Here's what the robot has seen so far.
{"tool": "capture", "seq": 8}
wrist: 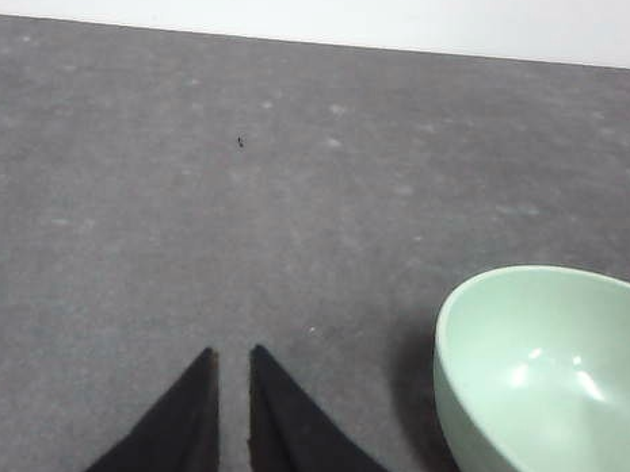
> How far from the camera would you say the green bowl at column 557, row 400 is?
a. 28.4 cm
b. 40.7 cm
a
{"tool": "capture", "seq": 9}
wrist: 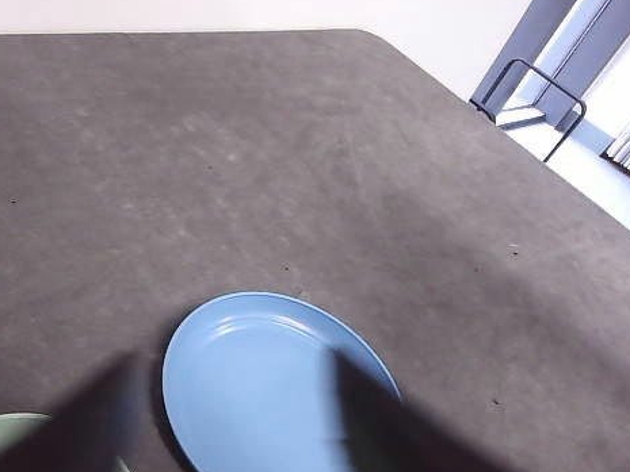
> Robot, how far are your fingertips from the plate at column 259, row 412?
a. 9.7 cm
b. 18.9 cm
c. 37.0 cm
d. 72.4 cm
c
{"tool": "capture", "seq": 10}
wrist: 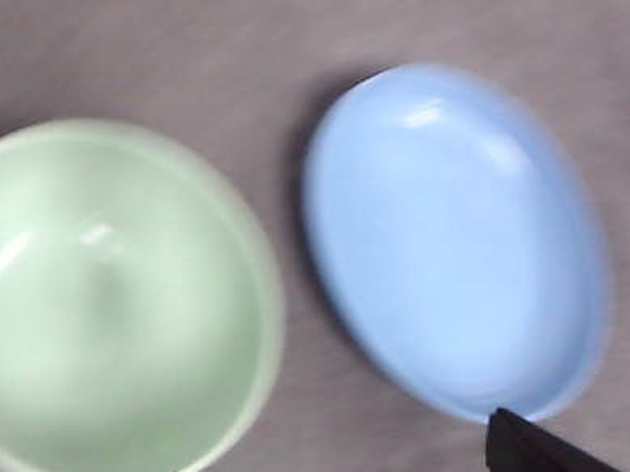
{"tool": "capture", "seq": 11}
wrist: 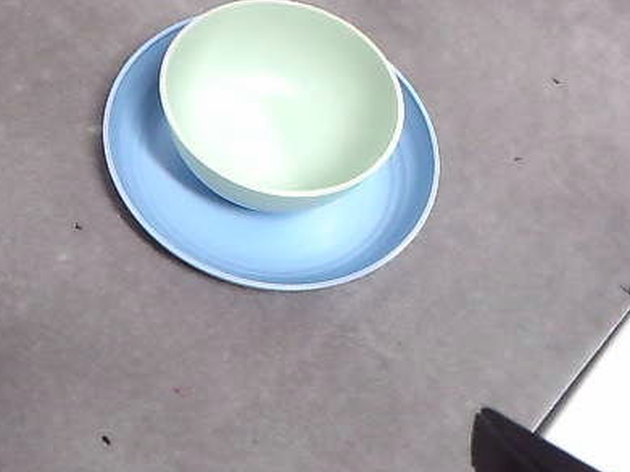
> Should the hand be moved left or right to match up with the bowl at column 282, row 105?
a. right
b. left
a
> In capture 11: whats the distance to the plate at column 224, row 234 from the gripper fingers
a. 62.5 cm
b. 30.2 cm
b
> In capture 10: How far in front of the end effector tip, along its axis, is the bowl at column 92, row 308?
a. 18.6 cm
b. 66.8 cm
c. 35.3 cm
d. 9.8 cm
a
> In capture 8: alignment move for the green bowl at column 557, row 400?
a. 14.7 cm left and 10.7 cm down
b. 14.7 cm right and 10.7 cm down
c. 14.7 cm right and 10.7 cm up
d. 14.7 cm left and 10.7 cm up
b
